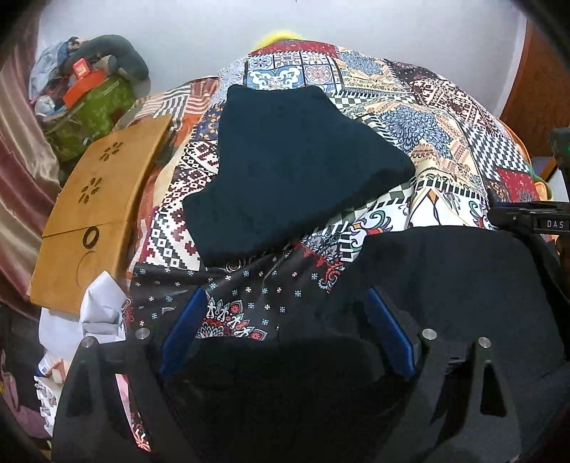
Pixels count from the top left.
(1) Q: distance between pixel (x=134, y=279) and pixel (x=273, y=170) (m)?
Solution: 0.200
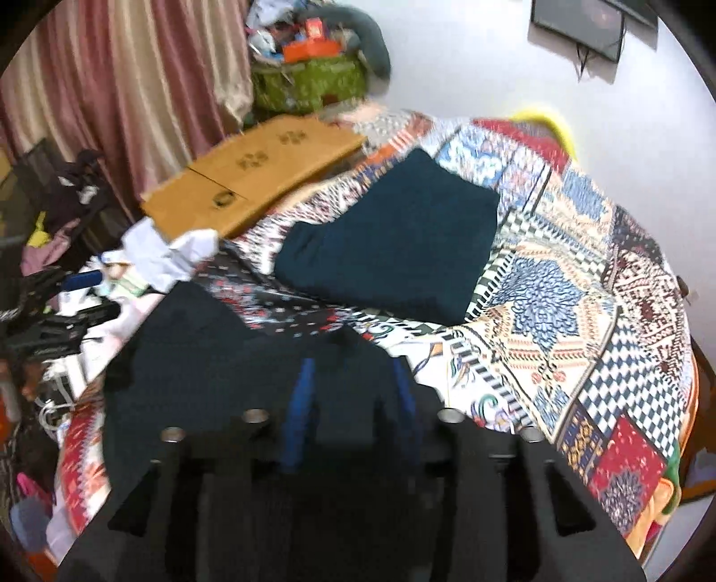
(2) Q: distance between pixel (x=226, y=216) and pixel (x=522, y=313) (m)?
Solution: 0.483
